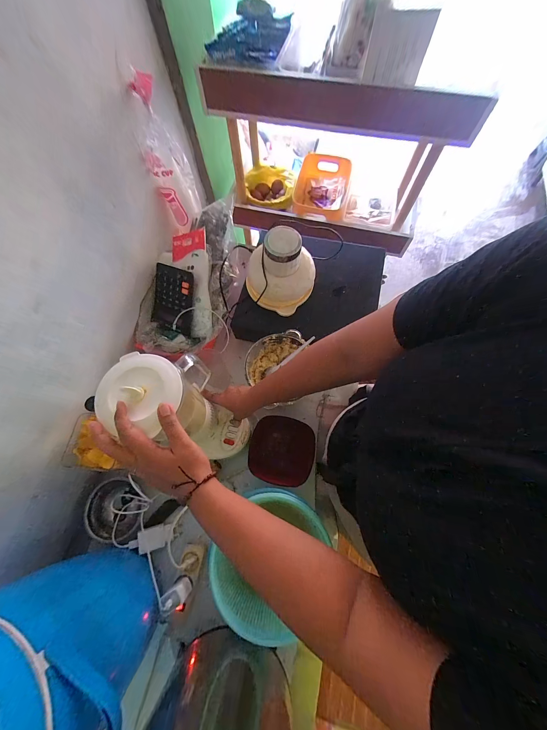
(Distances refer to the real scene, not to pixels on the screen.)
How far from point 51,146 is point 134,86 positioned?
241 millimetres

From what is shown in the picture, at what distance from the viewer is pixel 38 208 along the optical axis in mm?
386

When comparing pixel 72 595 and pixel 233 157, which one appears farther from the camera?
pixel 233 157

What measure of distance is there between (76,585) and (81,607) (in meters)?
0.036

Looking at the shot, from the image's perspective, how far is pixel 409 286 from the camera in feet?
6.389

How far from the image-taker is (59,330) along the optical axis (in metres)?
0.457

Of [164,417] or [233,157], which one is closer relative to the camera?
[164,417]

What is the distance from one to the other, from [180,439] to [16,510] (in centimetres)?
39.9

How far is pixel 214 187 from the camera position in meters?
0.861

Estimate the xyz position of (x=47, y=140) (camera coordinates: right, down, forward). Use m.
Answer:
(-0.332, -0.330, 0.374)

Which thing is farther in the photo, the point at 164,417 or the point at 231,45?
the point at 231,45

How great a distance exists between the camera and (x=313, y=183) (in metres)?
0.913

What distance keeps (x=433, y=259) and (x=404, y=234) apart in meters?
1.409

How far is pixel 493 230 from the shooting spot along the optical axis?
1899 mm

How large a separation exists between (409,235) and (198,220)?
619 mm

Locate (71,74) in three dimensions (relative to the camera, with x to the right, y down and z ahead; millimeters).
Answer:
(-313, -449, 395)

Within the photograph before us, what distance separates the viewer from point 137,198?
0.571 m

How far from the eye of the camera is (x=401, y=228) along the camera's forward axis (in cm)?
77.1

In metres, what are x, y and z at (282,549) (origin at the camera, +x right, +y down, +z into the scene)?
(0.010, 0.210, 0.290)

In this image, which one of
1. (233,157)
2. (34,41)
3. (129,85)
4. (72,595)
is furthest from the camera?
(233,157)

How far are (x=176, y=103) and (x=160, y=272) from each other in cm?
39.1

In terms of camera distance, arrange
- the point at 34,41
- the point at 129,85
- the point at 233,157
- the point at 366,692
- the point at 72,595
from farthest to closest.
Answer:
the point at 233,157, the point at 129,85, the point at 72,595, the point at 34,41, the point at 366,692

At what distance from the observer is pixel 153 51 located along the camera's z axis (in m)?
0.524
